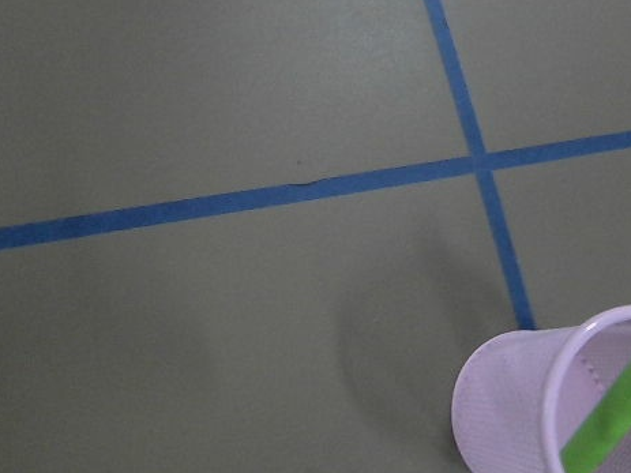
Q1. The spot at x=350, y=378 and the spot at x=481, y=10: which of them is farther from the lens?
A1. the spot at x=481, y=10

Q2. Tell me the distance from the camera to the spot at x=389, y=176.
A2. 12.5in

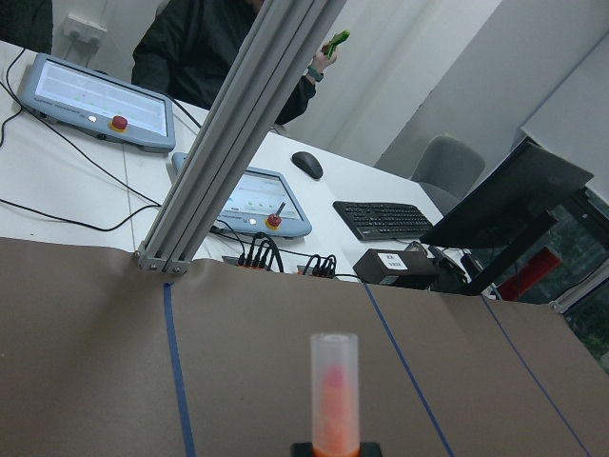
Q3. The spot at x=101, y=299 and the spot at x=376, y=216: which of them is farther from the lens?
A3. the spot at x=376, y=216

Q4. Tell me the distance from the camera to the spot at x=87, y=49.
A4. 85.0in

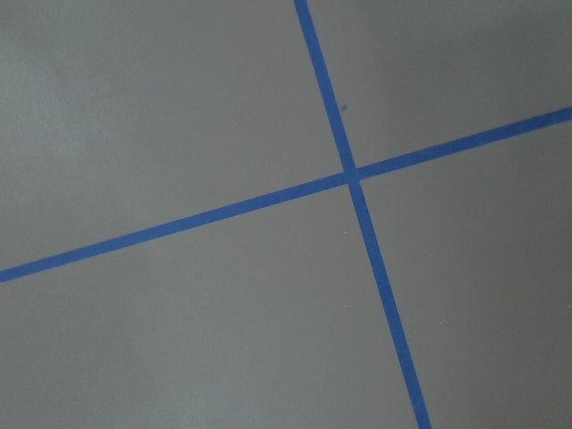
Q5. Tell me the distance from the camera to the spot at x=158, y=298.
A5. 13.8in

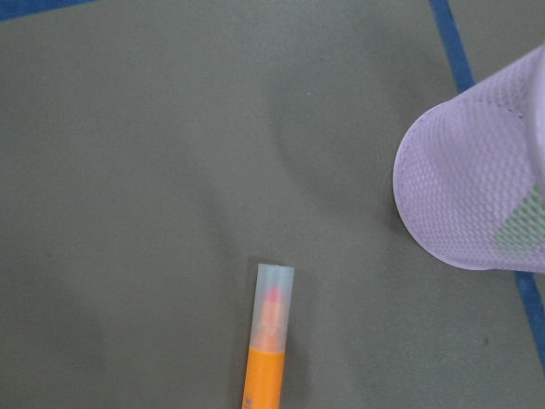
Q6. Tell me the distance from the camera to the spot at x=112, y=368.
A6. 7.3in

